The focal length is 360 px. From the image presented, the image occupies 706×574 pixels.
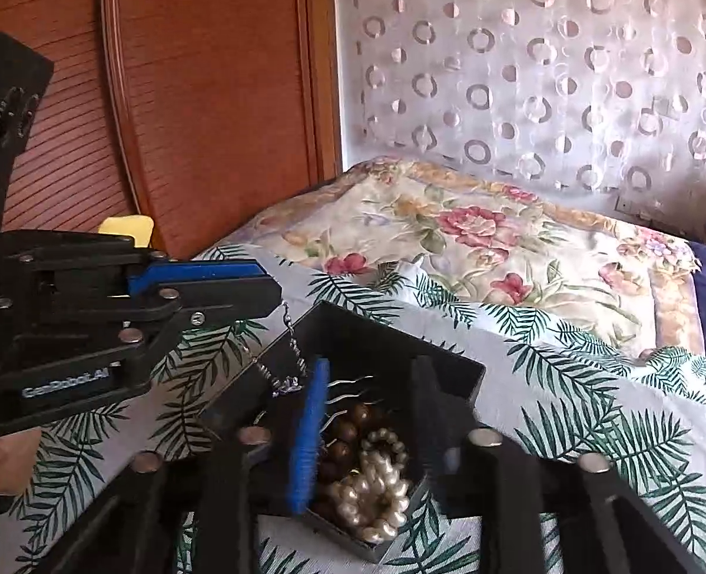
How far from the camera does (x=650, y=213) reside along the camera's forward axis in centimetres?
143.0

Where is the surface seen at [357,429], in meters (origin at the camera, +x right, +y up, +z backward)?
(0.002, -0.088, -0.211)

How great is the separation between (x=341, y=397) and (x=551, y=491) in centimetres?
19.5

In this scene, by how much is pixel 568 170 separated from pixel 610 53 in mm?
704

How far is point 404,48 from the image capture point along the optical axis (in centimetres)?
173.6

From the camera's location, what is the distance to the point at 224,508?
0.056m

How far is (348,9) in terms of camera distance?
1.734 metres

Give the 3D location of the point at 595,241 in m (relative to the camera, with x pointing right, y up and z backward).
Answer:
(0.758, 0.140, -0.948)

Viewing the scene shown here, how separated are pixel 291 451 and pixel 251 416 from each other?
169mm

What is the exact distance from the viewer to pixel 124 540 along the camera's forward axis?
44mm

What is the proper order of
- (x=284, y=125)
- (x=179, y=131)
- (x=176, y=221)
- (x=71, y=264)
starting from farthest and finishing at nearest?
(x=284, y=125), (x=176, y=221), (x=179, y=131), (x=71, y=264)

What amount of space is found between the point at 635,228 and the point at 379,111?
1.620m

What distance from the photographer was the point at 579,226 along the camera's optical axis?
1.027 metres

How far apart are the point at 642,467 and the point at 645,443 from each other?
0.072 feet

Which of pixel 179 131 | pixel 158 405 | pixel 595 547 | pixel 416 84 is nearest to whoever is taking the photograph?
pixel 595 547

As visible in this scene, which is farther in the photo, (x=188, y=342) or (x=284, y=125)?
(x=284, y=125)

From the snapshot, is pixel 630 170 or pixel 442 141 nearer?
pixel 630 170

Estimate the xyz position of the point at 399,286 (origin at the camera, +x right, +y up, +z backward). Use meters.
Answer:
(0.091, 0.002, -0.709)

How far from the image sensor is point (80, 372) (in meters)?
0.067

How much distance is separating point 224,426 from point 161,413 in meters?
0.096

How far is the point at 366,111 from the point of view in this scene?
2.092m

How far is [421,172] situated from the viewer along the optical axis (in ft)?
4.361
